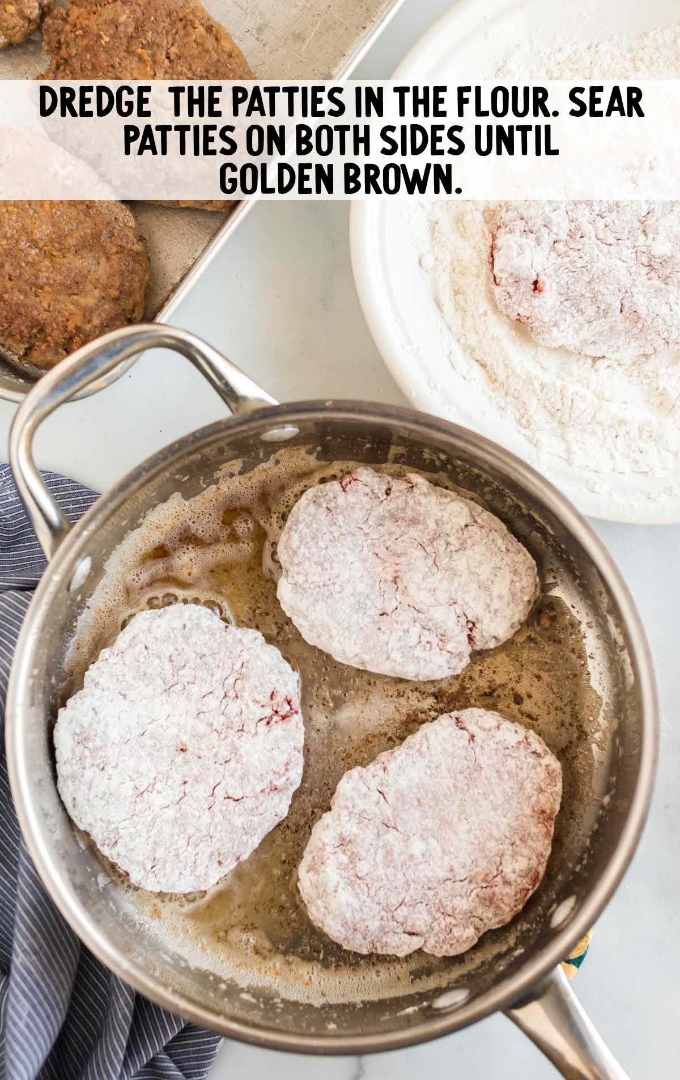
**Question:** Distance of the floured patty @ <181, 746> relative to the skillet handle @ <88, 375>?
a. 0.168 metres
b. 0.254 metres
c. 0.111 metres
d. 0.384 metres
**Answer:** a.

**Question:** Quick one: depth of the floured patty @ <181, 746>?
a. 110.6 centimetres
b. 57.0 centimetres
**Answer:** b.

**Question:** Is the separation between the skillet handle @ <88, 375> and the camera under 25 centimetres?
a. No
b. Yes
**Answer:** a.

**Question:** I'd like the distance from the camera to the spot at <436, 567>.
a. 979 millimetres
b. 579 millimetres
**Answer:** b.

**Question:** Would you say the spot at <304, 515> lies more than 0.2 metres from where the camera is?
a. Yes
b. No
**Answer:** a.

